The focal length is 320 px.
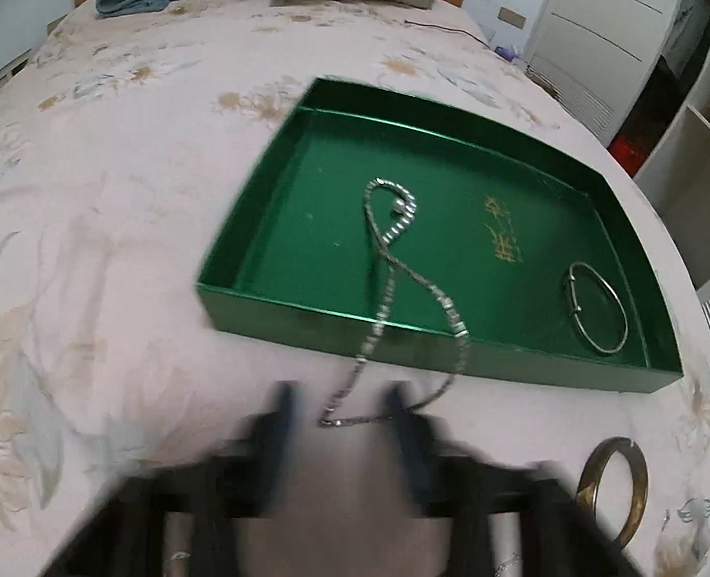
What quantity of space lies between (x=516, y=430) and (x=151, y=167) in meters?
0.27

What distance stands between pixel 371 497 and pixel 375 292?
0.303 ft

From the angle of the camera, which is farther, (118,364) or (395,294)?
(395,294)

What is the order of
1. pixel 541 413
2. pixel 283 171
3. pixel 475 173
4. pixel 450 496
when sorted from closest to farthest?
pixel 450 496, pixel 541 413, pixel 283 171, pixel 475 173

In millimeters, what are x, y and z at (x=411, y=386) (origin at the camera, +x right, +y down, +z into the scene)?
(24, 41, 128)

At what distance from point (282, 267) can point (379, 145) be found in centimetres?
13.6

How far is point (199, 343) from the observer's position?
0.12 metres

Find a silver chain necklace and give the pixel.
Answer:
(384,245)

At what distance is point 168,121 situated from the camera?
8.23 inches

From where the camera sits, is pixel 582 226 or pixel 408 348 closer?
pixel 408 348

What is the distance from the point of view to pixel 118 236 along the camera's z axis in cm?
14.0

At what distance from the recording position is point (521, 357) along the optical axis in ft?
0.38

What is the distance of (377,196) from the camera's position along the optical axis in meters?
0.19

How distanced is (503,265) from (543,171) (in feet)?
0.54

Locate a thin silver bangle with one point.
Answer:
(598,313)

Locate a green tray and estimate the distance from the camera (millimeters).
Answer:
(265, 216), 164 millimeters

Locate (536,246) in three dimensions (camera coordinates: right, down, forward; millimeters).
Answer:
(129, -31, 197)

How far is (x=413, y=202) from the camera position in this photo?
192 millimetres

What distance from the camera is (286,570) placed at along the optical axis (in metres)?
0.08

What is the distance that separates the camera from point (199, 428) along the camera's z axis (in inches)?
4.01

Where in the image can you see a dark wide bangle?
[616, 488]
